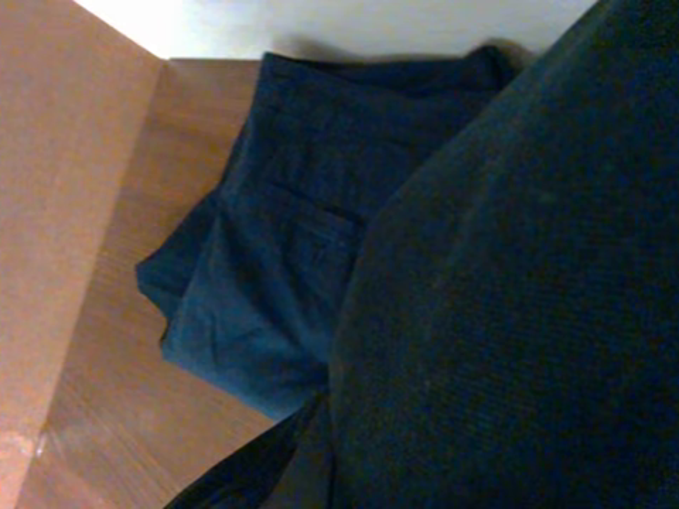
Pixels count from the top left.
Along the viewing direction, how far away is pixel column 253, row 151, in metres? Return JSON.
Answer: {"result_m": 0.356}
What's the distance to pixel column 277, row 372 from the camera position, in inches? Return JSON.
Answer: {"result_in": 13.1}
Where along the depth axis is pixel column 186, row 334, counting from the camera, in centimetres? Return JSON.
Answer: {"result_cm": 37.2}
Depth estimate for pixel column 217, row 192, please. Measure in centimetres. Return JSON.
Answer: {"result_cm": 40.1}
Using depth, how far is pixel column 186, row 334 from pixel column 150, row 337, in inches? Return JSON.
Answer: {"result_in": 3.8}
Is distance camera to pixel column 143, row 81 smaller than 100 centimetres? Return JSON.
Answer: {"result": true}
